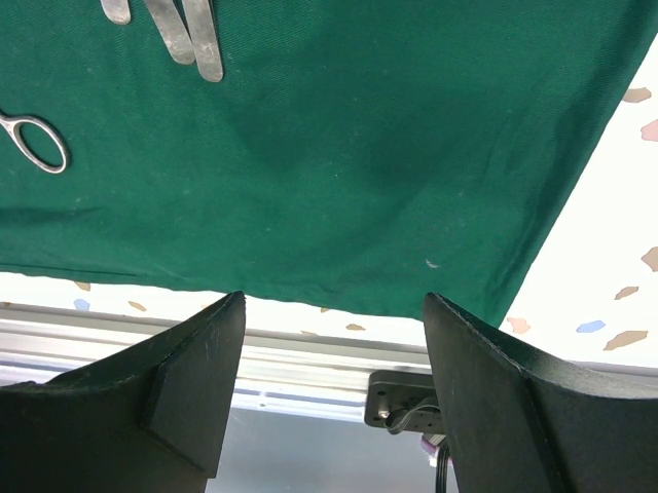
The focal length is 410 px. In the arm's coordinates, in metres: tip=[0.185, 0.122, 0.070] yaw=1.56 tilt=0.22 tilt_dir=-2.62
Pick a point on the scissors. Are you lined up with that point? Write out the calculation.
Scissors: pixel (12, 123)
Spot straight below the gripper: (349, 210)
Offset right in the picture ≈ -0.154 m
Offset up in the picture ≈ 0.038 m
Picture right, in the arm's axes = (cos(yaw), sin(yaw)) = (cos(1.56), sin(1.56)) = (0.011, 1.000)
Picture up, in the arm's axes = (-sin(yaw), cos(yaw)) = (-1.000, 0.011)
Move = offset right × picture right + offset up × picture up = -0.154 × (0.011, 1.000) + 0.038 × (-1.000, 0.011) = (-0.040, -0.154) m
Goal = tip + move = (0.185, 0.122) + (-0.040, -0.154) = (0.145, -0.032) m
Length of the move = √((-0.040)² + (-0.154)²) = 0.159 m
Lined up (within 0.02 m)? 0.159 ≥ 0.02, so no
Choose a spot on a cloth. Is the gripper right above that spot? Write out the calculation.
Cloth: pixel (385, 153)
Spot straight below the gripper: (349, 210)
Offset right in the picture ≈ 0.015 m
Offset up in the picture ≈ 0.031 m
Picture right, in the arm's axes = (cos(yaw), sin(yaw)) = (cos(1.56), sin(1.56)) = (0.011, 1.000)
Picture up, in the arm's axes = (-sin(yaw), cos(yaw)) = (-1.000, 0.011)
Move = offset right × picture right + offset up × picture up = 0.015 × (0.011, 1.000) + 0.031 × (-1.000, 0.011) = (-0.031, 0.015) m
Goal = tip + move = (0.185, 0.122) + (-0.031, 0.015) = (0.154, 0.137) m
Length of the move = √((-0.031)² + 0.015²) = 0.034 m
Lined up (within 0.02 m)? 0.034 ≥ 0.02, so no
